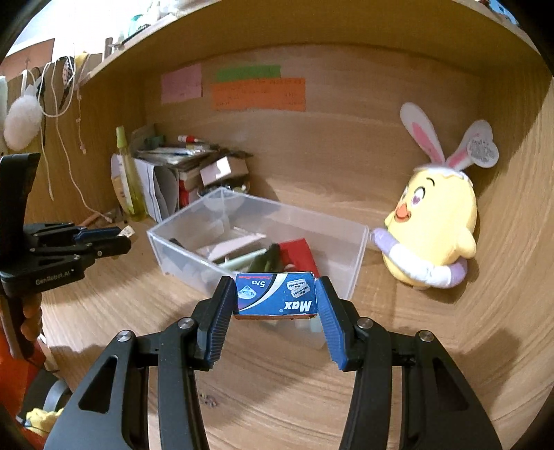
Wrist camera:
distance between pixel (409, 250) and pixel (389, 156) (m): 0.181
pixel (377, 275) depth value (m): 0.299
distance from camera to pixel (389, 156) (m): 0.316
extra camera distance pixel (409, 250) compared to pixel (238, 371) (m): 0.039
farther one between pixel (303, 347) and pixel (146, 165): pixel (146, 165)
